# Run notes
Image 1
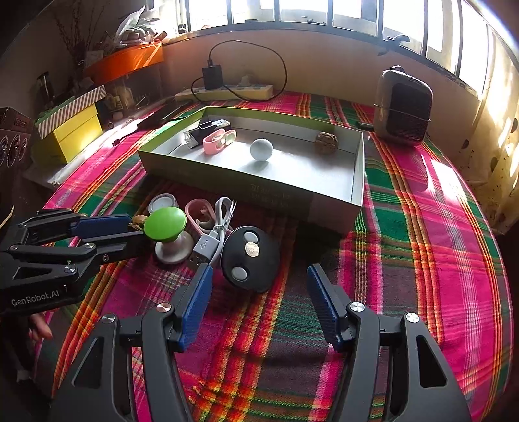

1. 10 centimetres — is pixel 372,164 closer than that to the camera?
No
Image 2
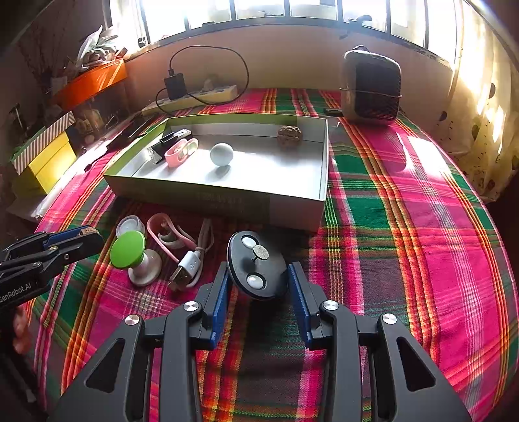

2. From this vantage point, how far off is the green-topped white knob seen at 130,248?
12.1 centimetres
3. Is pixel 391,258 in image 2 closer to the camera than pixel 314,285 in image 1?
No
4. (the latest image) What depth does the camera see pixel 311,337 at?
6.6 centimetres
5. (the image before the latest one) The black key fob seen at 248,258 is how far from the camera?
12.6 centimetres
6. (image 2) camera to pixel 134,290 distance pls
13.0 centimetres
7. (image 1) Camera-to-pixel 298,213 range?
16.1 centimetres
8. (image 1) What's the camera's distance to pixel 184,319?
6.9 centimetres
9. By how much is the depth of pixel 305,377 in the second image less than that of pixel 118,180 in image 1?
13.7 centimetres
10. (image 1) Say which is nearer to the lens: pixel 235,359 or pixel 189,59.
Pixel 235,359
